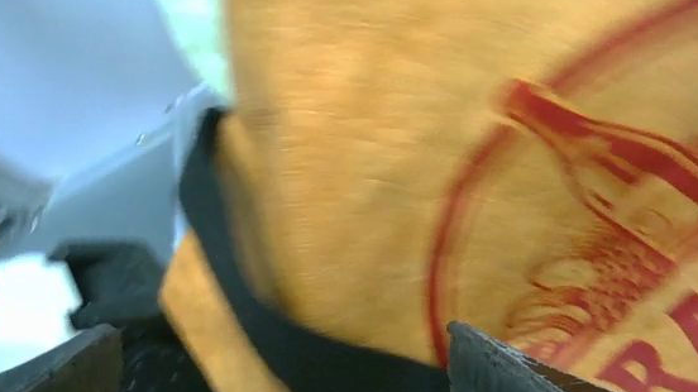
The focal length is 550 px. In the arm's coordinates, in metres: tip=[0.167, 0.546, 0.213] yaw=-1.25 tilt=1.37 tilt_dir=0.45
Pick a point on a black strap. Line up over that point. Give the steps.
Black strap: at (336, 374)
Where the gripper would land: (323, 361)
Offset right in the picture ≈ 0.001 m
Offset up in the picture ≈ -0.003 m
Picture right, in the arm's axes = (cos(yaw), sin(yaw)) = (cos(-1.25), sin(-1.25)) = (0.315, -0.949)
Picture up, in the arm's axes = (-sin(yaw), cos(yaw)) = (0.949, 0.315)
Move = offset right · picture right + offset up · picture up = 0.001 · (0.315, -0.949) + (-0.003) · (0.949, 0.315) = (-0.003, -0.002) m
Goal = tip + move = (0.167, 0.546) + (-0.003, -0.002) = (0.164, 0.544) m
Length of the move = √((-0.003)² + (-0.002)²) = 0.004 m
Lined up before the move (within 0.02 m)? 0.004 < 0.02, so yes
